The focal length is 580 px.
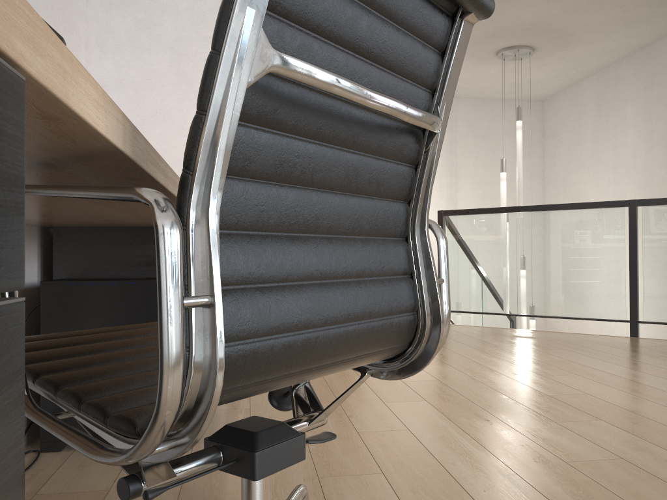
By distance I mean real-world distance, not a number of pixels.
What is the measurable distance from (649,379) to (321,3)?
109 inches

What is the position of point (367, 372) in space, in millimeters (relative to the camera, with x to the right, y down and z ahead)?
(57, 209, 985)

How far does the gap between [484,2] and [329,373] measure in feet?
1.88

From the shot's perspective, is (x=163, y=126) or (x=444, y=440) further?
(x=163, y=126)

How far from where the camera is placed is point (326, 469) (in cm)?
162

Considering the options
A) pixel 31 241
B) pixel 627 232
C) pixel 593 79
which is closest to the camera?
pixel 31 241

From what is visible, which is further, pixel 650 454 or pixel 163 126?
pixel 163 126

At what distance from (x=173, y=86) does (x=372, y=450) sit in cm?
185

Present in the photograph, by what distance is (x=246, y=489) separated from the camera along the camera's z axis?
828 millimetres

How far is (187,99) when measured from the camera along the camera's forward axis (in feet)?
8.80

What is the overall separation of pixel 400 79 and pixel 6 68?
59cm

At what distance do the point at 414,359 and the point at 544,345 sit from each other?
3196mm

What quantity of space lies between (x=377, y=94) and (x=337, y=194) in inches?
6.0

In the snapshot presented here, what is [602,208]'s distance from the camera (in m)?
4.32

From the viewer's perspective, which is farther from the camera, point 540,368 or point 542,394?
point 540,368

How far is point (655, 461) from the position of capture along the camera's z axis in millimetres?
1672

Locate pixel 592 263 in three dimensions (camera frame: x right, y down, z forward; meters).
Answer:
(1.96, 0.10, 4.38)

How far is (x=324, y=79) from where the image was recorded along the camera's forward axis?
602mm

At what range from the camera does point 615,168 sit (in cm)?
630

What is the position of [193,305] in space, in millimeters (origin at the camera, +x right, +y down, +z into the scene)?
(-130, 51, 536)

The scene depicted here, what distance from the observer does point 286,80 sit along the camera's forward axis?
64 cm

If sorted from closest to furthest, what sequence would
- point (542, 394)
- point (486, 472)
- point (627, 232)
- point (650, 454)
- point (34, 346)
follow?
point (34, 346)
point (486, 472)
point (650, 454)
point (542, 394)
point (627, 232)

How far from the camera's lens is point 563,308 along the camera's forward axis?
451cm
